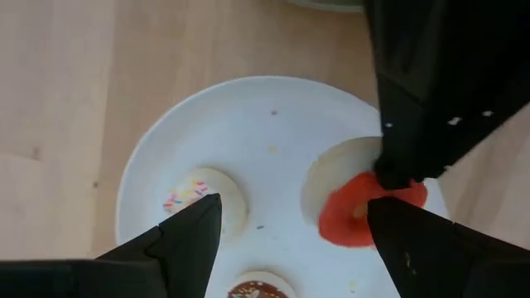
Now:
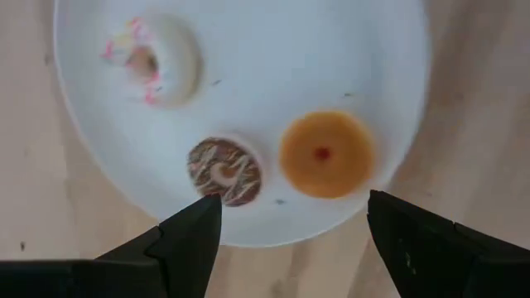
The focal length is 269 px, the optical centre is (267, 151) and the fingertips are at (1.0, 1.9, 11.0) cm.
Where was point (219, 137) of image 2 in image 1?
[261, 281]
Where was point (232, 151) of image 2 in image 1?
[273, 296]
